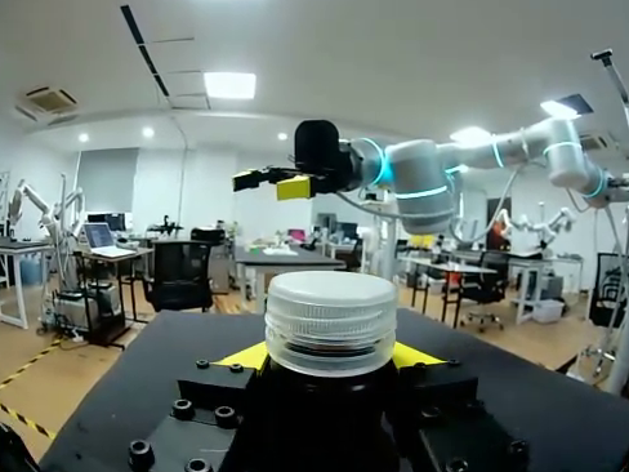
is the surface at (517, 245) closer than 8.6 feet to the camera
True or false?
=> False
is the ribbed white cap at (329, 324) closer than 0.4 feet to the camera
True or false?
=> True
is the surface at (307, 237) closer than 25 feet to the camera
True or false?
=> True
is the surface at (222, 98) closer than 4.2 feet to the camera
True or false?
=> False
is the surface at (373, 31) closer than 1.9 feet to the camera
True or false?
=> False
is the surface at (263, 133) closer than 6.7 feet to the camera
True or false?
=> False
How far does the surface at (173, 93) lie from the point of view of this shot?
=> Estimated at 7.2 feet.
From this vantage point, how far off is the surface at (398, 150)?
=> Approximately 1.5 feet.
